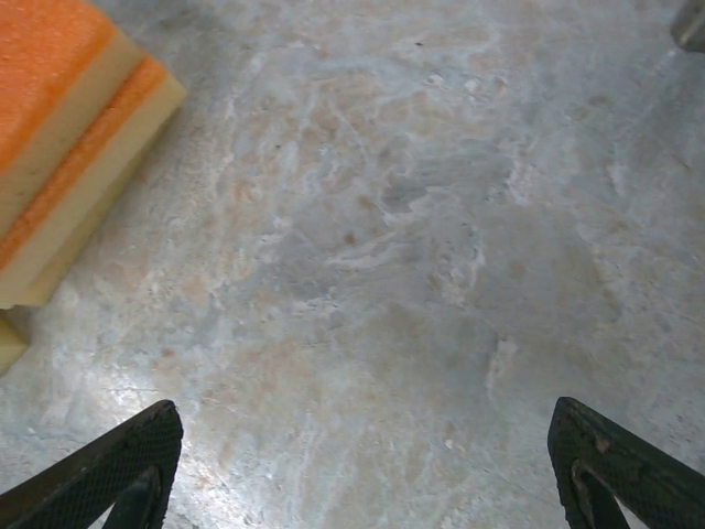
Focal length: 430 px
how far away is the point at (560, 46) from the camera in this shot
Report lengths in mm. No need to be exact. -> 192 millimeters
Compute the depth of the point at (425, 333) in camera coordinates. Report lengths in mm. No need to be exact. -> 177 millimeters
What is the depth value of the point at (372, 425), in mm? No need to be exact. -> 173 millimeters
How far is the point at (101, 216) from where the picture was taken, in mm? No need to be exact. -> 198 millimeters
